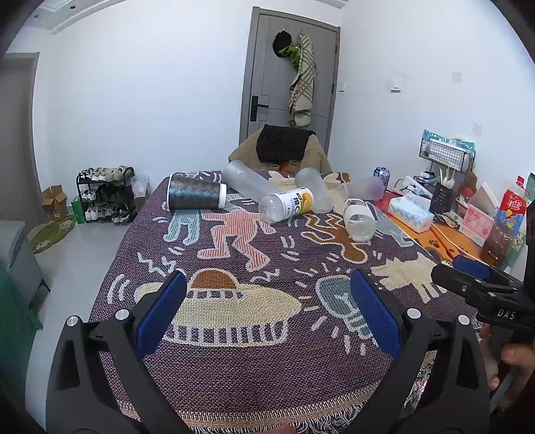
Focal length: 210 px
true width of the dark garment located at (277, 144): 28.3 cm
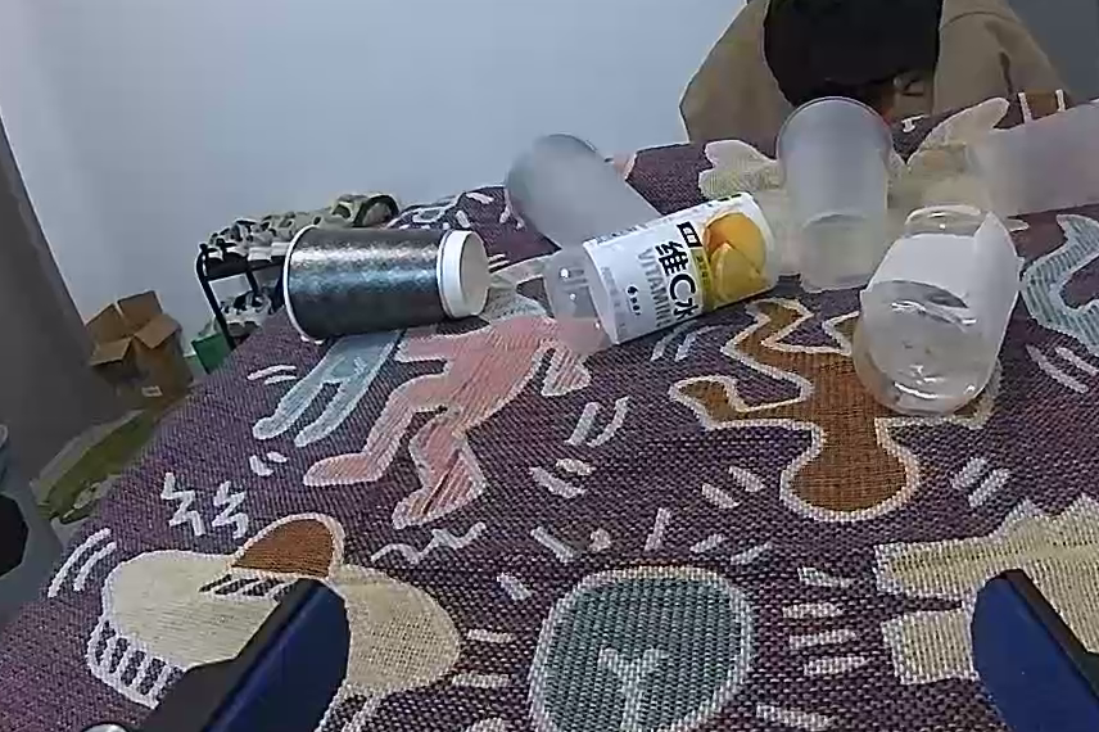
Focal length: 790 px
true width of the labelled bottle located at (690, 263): 5.9 cm
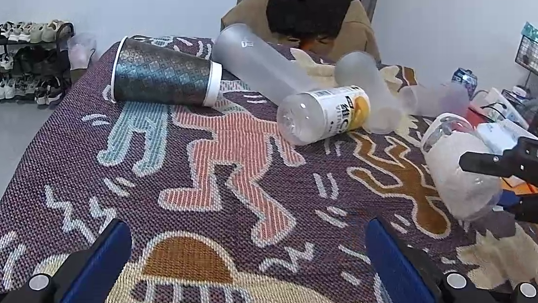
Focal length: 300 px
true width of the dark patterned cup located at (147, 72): 7.0 cm
